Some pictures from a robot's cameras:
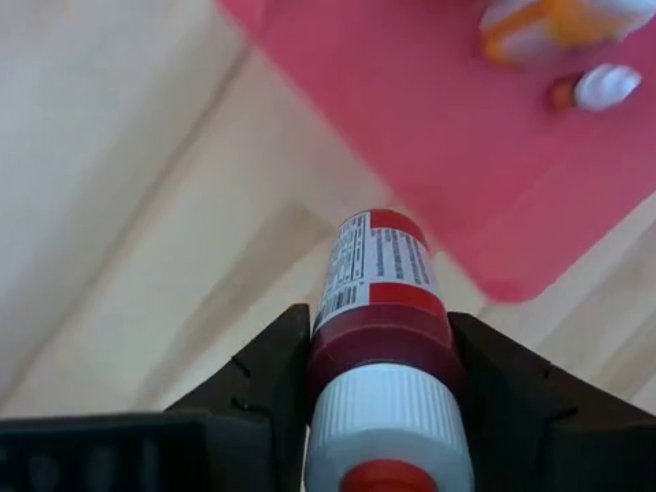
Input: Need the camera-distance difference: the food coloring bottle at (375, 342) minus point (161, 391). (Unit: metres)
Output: -0.192
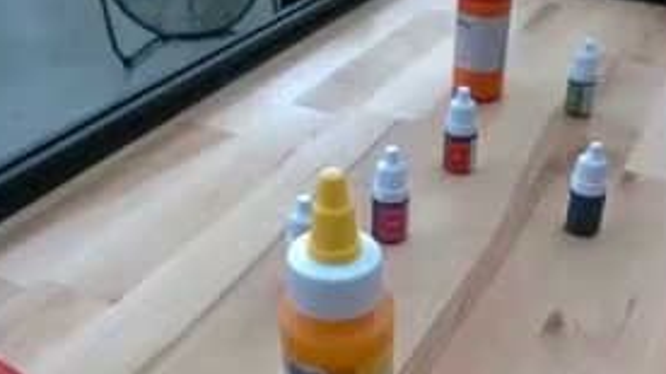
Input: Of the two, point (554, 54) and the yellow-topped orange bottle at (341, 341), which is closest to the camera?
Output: yellow-topped orange bottle at (341, 341)
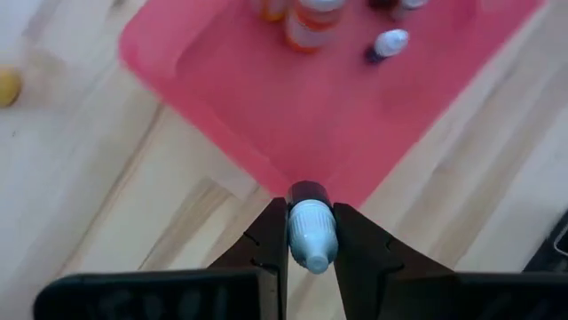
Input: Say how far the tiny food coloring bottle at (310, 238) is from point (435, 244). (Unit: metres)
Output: 0.276
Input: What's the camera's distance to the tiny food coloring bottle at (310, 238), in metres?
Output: 0.086
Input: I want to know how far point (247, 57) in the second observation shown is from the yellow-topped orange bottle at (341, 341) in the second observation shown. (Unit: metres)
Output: 0.398
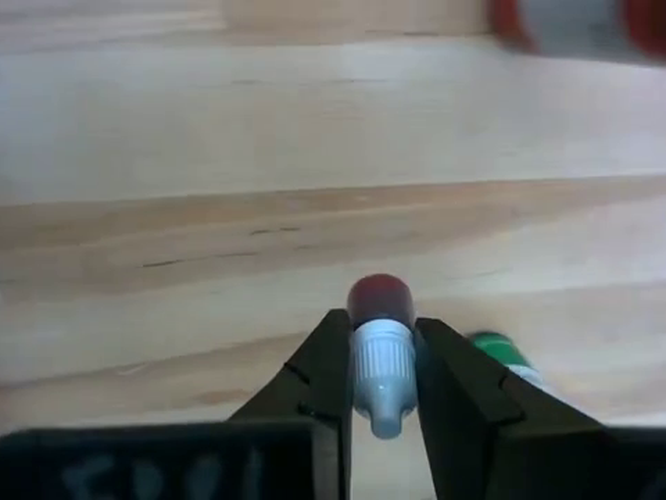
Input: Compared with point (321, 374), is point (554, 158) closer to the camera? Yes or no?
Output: No
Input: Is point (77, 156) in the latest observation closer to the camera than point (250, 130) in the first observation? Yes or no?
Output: Yes
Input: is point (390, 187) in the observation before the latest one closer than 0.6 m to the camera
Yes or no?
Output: Yes
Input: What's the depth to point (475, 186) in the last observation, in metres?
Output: 0.177
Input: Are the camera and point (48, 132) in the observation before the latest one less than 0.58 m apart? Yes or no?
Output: Yes
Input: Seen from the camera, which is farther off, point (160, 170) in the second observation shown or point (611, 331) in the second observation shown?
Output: point (160, 170) in the second observation shown
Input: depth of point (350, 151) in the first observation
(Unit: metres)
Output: 0.255
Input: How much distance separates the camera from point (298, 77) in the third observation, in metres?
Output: 0.266
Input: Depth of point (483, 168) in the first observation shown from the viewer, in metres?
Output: 0.260
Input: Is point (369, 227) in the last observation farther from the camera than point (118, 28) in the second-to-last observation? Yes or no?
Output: No
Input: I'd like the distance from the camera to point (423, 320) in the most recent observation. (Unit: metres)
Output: 0.099
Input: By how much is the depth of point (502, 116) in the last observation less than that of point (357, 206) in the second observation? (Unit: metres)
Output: 0.265
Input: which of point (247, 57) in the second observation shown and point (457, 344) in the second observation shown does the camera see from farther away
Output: point (247, 57) in the second observation shown
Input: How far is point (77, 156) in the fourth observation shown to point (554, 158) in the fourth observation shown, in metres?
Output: 0.175
